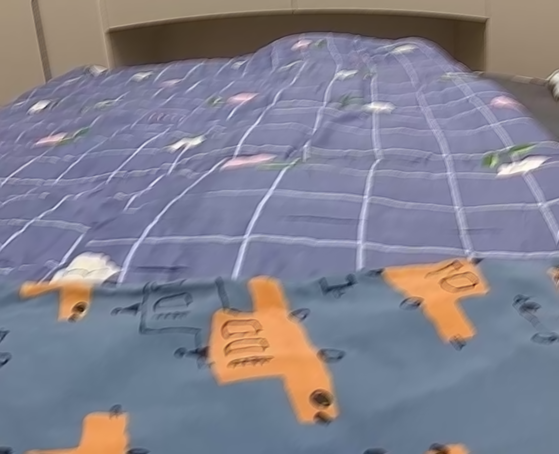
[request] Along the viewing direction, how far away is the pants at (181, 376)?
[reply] Approximately 8.0in.
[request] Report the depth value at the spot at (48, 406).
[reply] Approximately 7.1in.
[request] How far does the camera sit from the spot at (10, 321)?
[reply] Approximately 9.5in.
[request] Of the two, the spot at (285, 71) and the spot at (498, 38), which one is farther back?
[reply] The spot at (498, 38).
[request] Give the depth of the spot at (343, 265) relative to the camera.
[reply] Approximately 11.5in.
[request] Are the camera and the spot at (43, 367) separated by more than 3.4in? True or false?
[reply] True.
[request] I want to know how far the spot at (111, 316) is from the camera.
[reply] Approximately 9.7in.
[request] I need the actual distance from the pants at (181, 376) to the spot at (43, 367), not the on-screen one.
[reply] Approximately 2.5in.
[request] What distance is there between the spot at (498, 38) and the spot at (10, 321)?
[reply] Approximately 72.9in.
